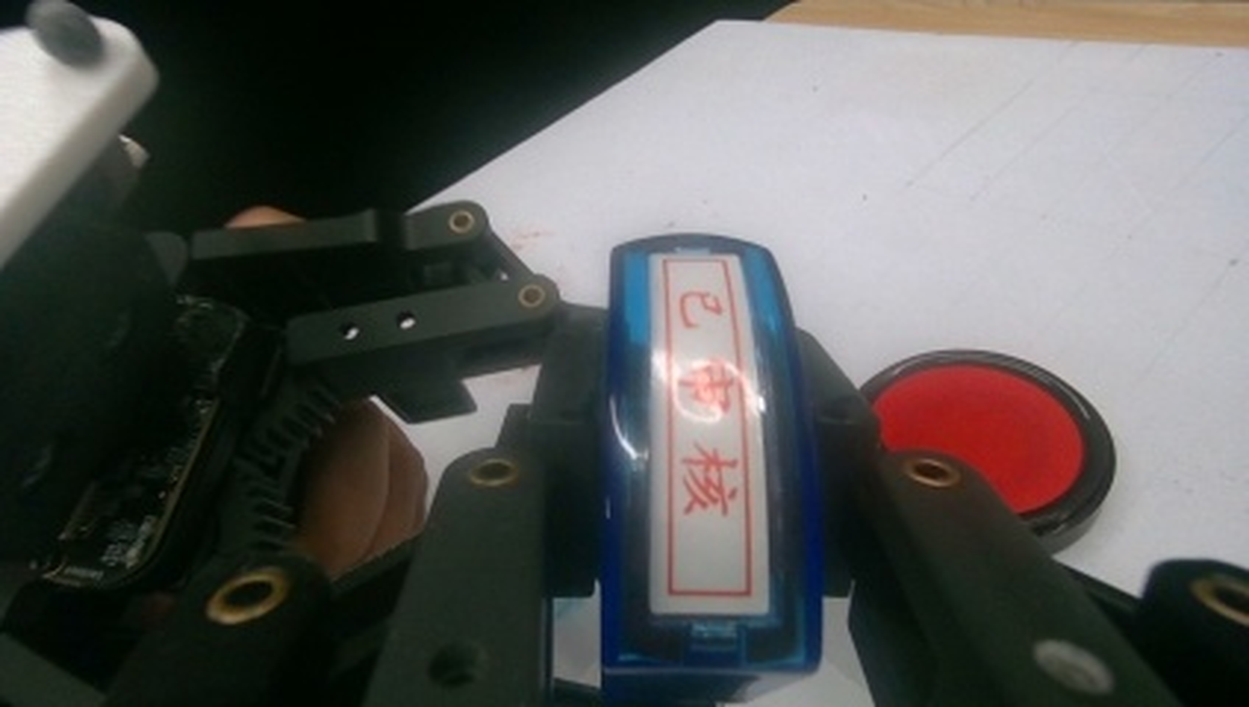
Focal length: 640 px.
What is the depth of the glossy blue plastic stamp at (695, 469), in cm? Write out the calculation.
Actual size ≈ 2.5 cm
Edges: (608, 469), (814, 469)
Size in the image = 814 - 608 = 206 px
Depth = focal length × actual size / size in the image = 640 × 2.5 / 206 = 7.8 cm
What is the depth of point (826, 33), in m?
0.448
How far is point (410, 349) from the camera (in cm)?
11.6
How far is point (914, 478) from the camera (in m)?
0.070
